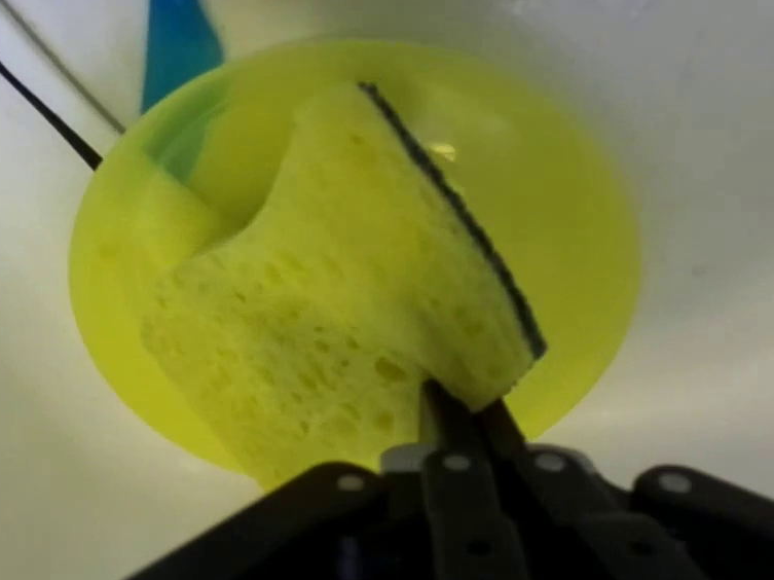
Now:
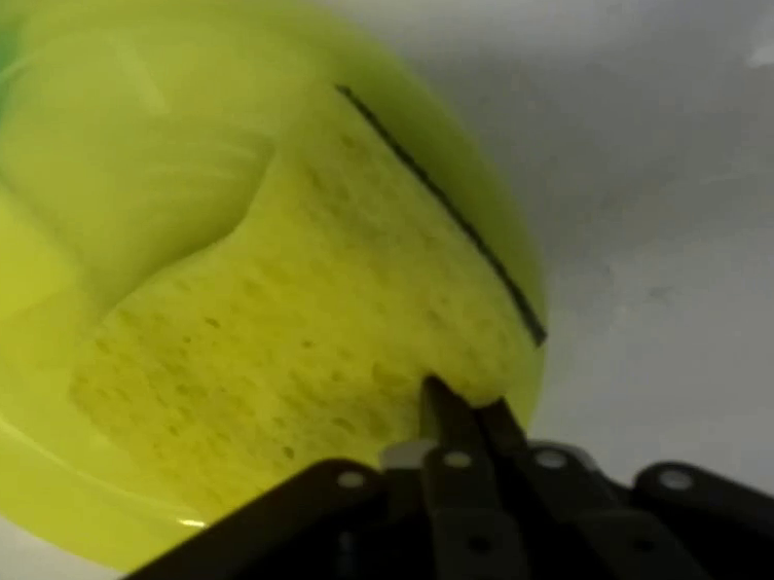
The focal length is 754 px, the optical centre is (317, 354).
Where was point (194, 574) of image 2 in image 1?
on the gripper
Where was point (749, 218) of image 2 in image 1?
[759, 220]
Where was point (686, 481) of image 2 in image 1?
on the gripper
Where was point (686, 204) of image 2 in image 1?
[715, 211]
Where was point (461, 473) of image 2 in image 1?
on the gripper
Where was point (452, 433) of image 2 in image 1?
on the gripper
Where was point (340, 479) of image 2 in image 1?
on the gripper
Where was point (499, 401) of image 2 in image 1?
on the gripper
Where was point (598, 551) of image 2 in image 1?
on the gripper
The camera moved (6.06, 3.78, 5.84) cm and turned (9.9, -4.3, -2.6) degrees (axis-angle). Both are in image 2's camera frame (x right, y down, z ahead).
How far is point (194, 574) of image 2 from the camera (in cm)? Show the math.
In image 1: it moves with the camera, so can't triangulate
Estimated depth ≈ 9.8 cm
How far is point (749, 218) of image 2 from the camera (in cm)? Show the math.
In image 1: (759, 220)
Lens distortion: small
Corrected for the turn = (759, 220) rotated by (-9.9, 4.3, 2.6) degrees = (835, 371)
Disparity in y = 371 − 218 = 153 px
Pixels from centre = 371 − 354 = 17 px
Depth = (focal length × move down − pixels from centre × move ahead) / disparity = (754 × 3.78 − 17 × 5.84) / 153 = (2850.12 − 99.28) / 153 = 2750.84 / 153 = 18.0 cm
